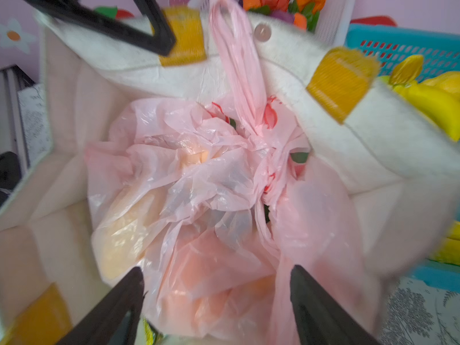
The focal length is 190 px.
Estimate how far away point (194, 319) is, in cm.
13.8
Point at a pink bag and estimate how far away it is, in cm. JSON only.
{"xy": [186, 176], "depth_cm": 17.6}
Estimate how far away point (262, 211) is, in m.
0.164
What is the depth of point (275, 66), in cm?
15.6
